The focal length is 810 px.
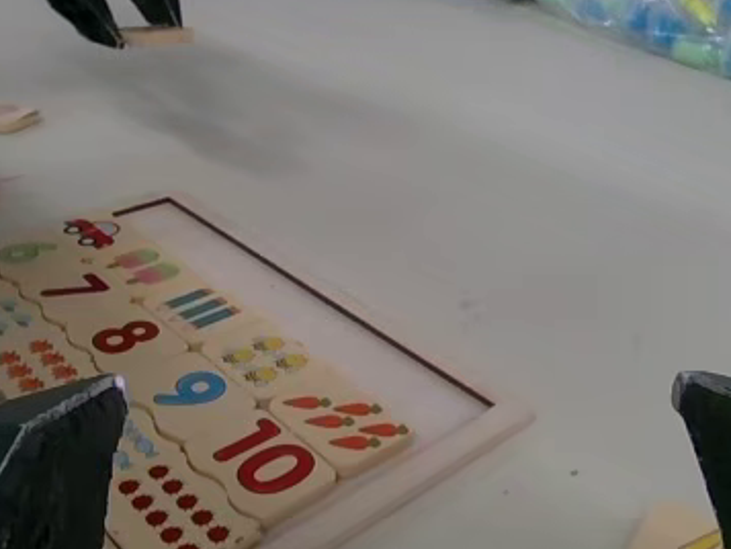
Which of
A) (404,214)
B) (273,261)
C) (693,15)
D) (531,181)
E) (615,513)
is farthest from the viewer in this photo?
(693,15)

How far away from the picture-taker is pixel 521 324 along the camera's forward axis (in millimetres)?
292

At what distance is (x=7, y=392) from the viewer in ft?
0.75

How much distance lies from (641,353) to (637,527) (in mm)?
85

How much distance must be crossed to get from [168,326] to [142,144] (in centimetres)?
18.2

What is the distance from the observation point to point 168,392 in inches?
9.28

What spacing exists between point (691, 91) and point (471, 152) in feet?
0.74

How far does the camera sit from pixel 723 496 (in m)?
0.09

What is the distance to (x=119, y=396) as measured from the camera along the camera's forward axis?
3.99 inches

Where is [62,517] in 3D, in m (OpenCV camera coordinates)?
(-0.030, 0.024, 0.077)

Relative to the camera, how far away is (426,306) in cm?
29.9

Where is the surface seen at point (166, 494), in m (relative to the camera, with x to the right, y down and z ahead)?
(-0.051, 0.056, 0.199)

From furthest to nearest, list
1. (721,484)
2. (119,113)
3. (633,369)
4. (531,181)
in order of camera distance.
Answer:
1. (119,113)
2. (531,181)
3. (633,369)
4. (721,484)

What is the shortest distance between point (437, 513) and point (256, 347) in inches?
3.31

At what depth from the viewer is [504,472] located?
0.22m

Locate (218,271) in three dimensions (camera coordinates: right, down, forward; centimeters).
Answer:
(-5.7, -0.1, 30.8)

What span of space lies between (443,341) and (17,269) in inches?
6.20

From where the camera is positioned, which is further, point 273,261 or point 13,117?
point 13,117

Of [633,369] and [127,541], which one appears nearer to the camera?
[127,541]

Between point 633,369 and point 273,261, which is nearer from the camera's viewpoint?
point 633,369

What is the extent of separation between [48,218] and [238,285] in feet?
0.34

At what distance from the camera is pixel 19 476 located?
0.07m

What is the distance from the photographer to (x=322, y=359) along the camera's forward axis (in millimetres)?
257
